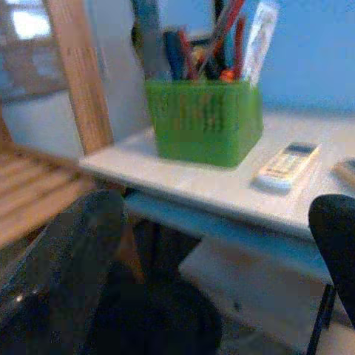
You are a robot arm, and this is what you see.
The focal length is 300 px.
Input: How far does the camera sit from the green pen basket at (202, 118)? I need it in inches.
Output: 16.5 inches
Input: Set the gripper width for the green pen basket at (202, 118): how wide is it? I need it in inches.
Output: 4.7 inches
